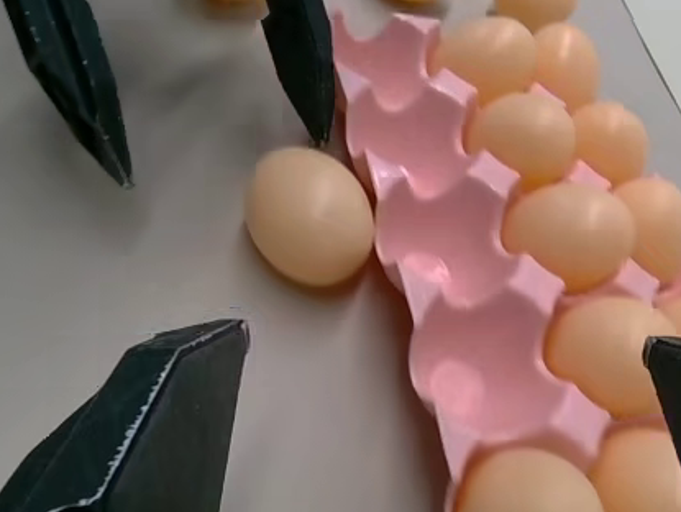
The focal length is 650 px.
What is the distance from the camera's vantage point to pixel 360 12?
1.056 feet

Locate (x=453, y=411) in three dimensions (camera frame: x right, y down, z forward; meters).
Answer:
(0.032, 0.044, 0.179)

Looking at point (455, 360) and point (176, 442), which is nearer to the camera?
point (176, 442)

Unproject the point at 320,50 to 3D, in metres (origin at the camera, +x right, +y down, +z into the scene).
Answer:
(-0.006, -0.071, 0.231)

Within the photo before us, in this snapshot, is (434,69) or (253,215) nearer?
(253,215)

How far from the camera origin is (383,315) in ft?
0.72

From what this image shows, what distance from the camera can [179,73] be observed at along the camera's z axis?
0.26 metres

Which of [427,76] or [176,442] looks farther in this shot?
[427,76]

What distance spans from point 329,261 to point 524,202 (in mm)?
72

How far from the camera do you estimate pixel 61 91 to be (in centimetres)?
18.6

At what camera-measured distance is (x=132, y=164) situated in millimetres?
202

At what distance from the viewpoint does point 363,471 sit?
18.3cm

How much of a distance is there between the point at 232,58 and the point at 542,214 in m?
0.14

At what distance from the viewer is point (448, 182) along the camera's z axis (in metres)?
0.23

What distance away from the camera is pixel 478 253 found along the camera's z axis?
0.21m

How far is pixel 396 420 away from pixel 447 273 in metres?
0.05

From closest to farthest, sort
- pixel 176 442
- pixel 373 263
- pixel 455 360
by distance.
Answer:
pixel 176 442 → pixel 455 360 → pixel 373 263

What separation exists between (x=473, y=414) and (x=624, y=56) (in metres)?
0.28

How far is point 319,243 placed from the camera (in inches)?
8.04

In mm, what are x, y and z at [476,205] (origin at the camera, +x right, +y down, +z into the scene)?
(48, -17, 225)

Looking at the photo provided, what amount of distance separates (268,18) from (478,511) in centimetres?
17.9

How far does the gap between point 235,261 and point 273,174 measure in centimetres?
3.0

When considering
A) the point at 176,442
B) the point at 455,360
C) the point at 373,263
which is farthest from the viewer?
the point at 373,263
